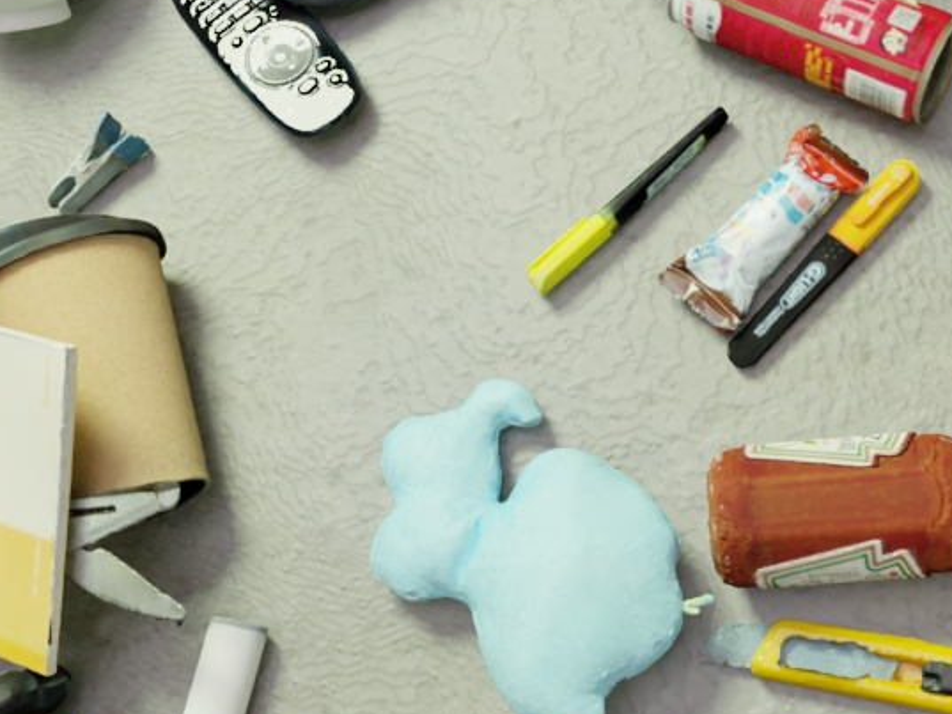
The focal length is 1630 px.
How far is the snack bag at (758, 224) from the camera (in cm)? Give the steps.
Edges: (840, 149), (690, 310)
True span across the line of sight ≈ 10.0 cm
Apparent span = √((840 − 690)² + (310 − 149)²) = 220 px
Depth = focal length × true span / apparent span = 1630 × 10.0 / 220 = 74.1 cm
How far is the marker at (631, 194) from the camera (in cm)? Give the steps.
Edges: (532, 285), (724, 110)
True span across the line of sight ≈ 12.2 cm
Apparent span = √((724 − 532)² + (285 − 110)²) = 260 px
Depth = focal length × true span / apparent span = 1630 × 12.2 / 260 = 76.5 cm
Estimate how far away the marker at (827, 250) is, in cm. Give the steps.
Edges: (915, 165), (734, 363)
True span across the line of sight ≈ 12.2 cm
Apparent span = √((915 − 734)² + (363 − 165)²) = 268 px
Depth = focal length × true span / apparent span = 1630 × 12.2 / 268 = 74.2 cm
